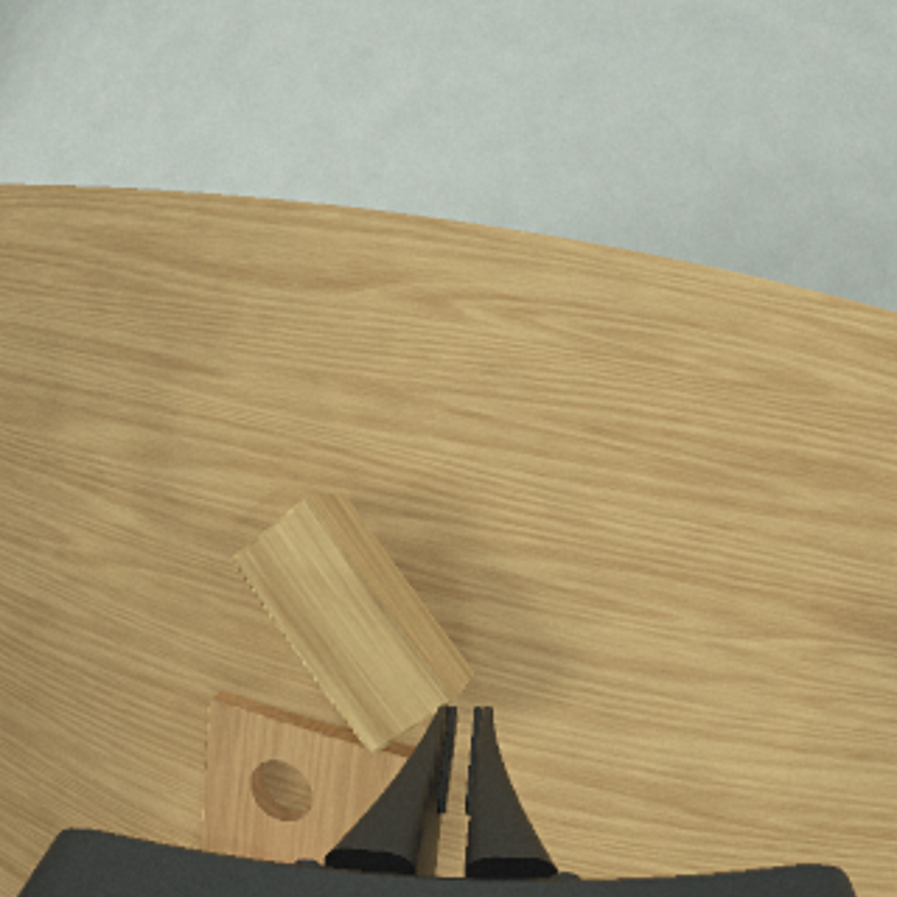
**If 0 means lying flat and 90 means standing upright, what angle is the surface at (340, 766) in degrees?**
Around 0 deg

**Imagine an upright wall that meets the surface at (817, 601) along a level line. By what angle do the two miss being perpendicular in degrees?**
Around 0 deg

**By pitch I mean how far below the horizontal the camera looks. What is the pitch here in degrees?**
Around 77 deg

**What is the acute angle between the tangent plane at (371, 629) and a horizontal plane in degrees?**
Around 1 deg

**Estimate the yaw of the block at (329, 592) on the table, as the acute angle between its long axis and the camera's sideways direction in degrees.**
Around 53 deg

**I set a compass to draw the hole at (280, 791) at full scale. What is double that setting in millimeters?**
Around 24 mm

